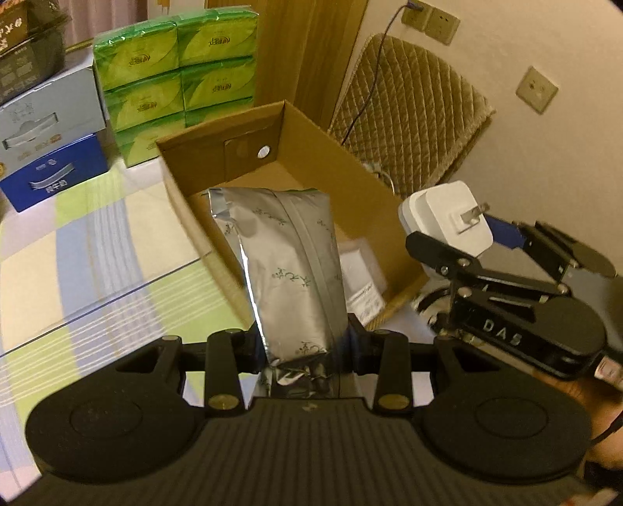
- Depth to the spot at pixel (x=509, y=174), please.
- It's 59.6 cm away.
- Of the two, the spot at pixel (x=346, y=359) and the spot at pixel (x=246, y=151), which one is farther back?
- The farther one is the spot at pixel (x=246, y=151).
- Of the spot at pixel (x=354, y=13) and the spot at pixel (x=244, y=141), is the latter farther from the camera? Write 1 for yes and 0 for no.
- 0
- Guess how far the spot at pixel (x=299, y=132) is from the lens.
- It's 41.8 cm away.
